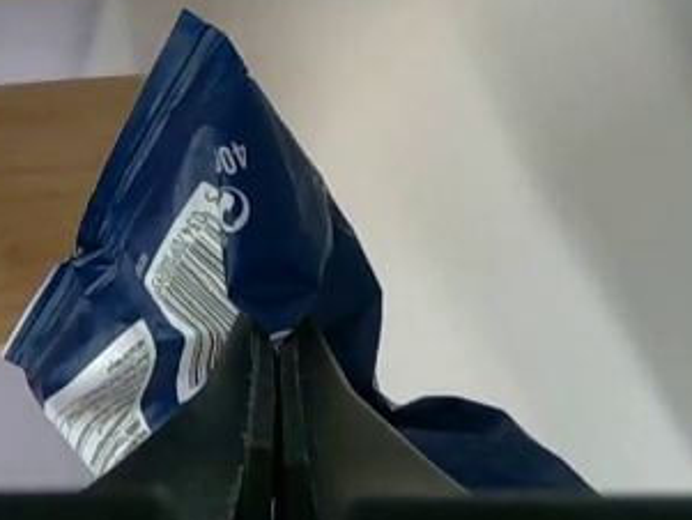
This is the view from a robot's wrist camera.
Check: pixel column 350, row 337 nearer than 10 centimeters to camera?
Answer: no
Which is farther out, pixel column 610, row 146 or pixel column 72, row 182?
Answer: pixel column 72, row 182
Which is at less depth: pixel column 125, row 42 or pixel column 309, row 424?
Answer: pixel column 309, row 424
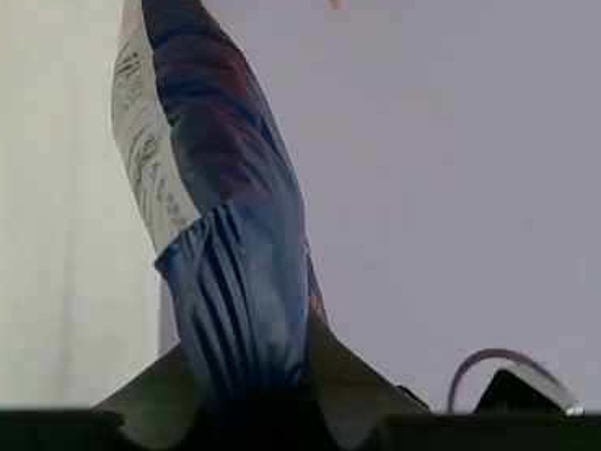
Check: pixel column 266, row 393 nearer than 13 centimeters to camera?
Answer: yes
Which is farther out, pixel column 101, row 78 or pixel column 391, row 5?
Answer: pixel column 391, row 5
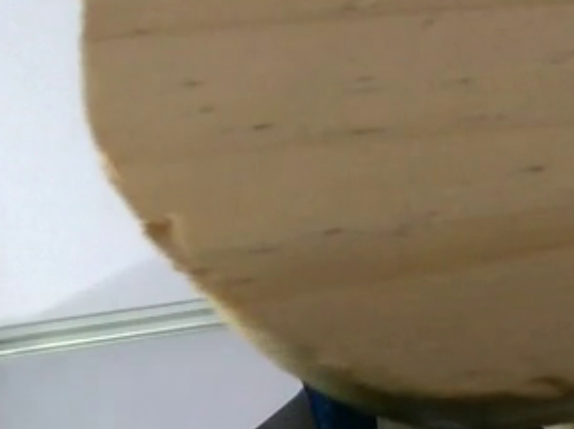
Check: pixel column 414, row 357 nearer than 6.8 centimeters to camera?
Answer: yes
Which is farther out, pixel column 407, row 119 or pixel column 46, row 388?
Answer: pixel column 46, row 388
